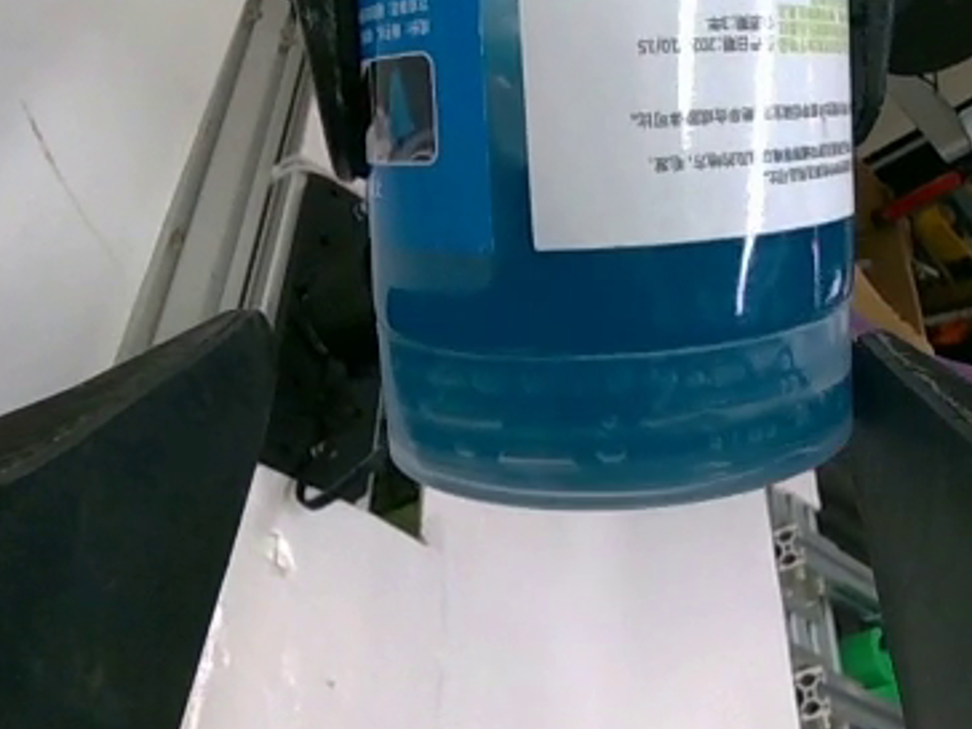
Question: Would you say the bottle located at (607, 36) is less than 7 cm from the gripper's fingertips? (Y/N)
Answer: Y

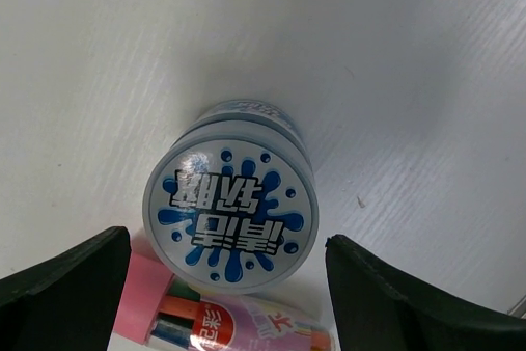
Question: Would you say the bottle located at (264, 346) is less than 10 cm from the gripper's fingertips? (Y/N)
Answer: Y

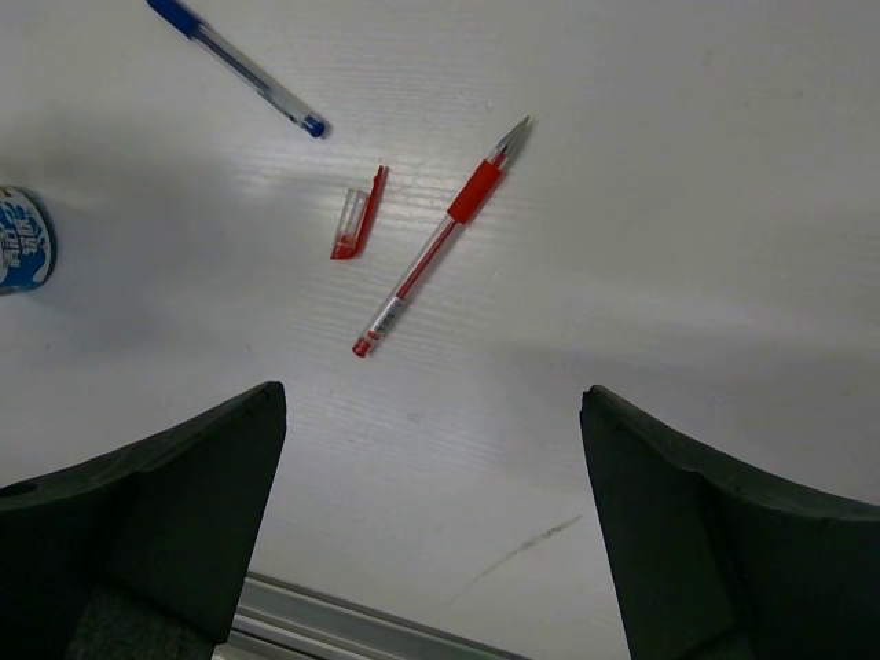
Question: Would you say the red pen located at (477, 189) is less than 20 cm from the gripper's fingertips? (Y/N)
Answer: Y

